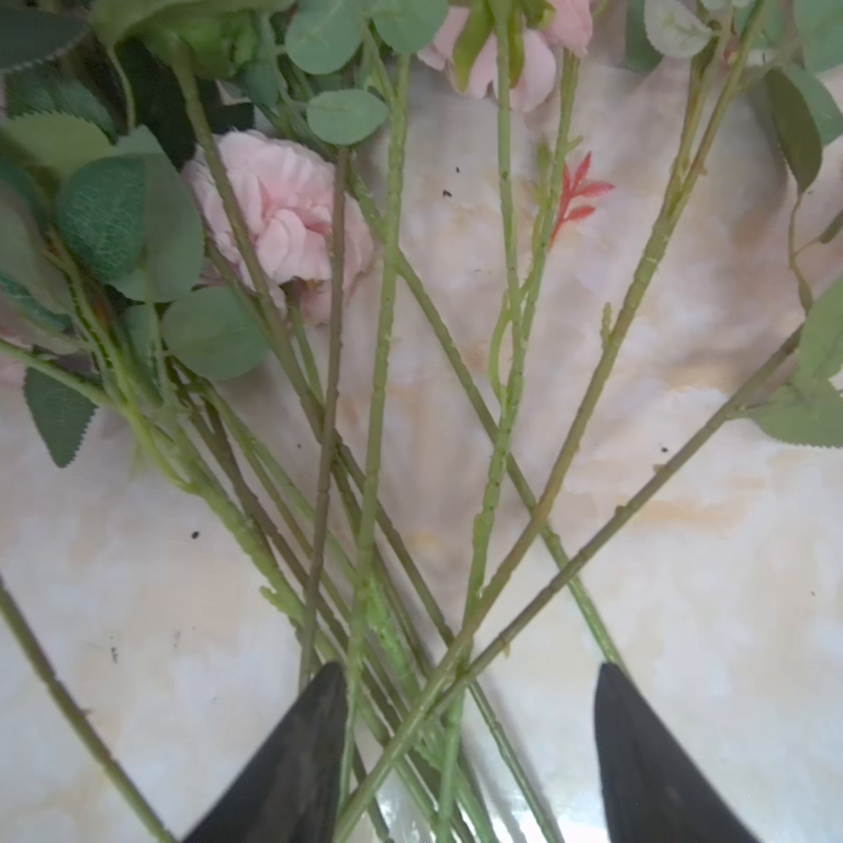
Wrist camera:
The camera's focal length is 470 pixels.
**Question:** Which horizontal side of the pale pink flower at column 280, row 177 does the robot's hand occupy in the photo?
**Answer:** right

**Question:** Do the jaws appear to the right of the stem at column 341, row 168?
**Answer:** yes

